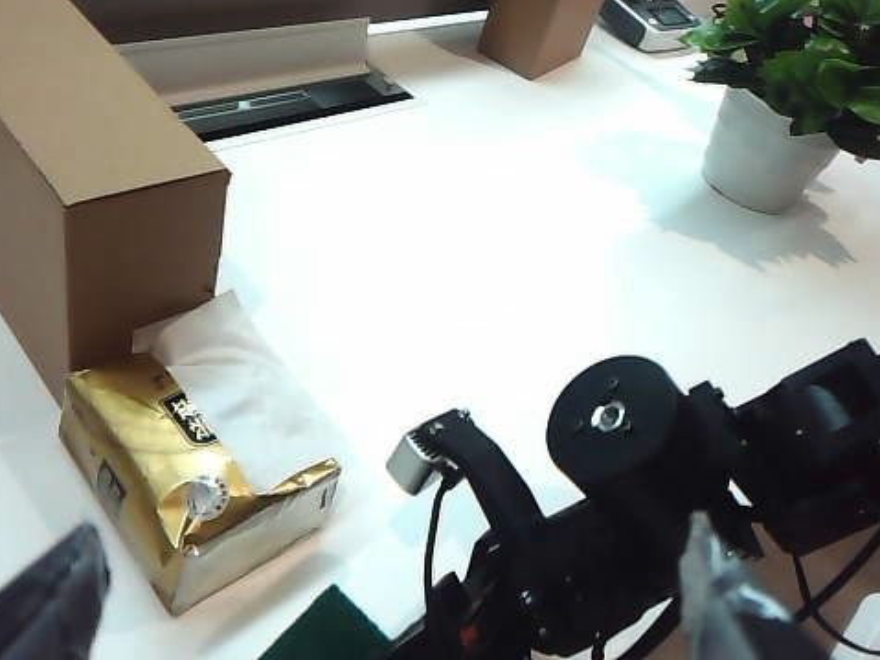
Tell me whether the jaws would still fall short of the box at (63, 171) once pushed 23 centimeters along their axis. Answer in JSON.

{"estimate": true}

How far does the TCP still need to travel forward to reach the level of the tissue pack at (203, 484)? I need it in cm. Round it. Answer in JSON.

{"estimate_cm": 25}

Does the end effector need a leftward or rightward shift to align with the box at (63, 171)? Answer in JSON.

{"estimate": "left"}

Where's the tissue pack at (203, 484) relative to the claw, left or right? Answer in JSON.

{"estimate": "left"}

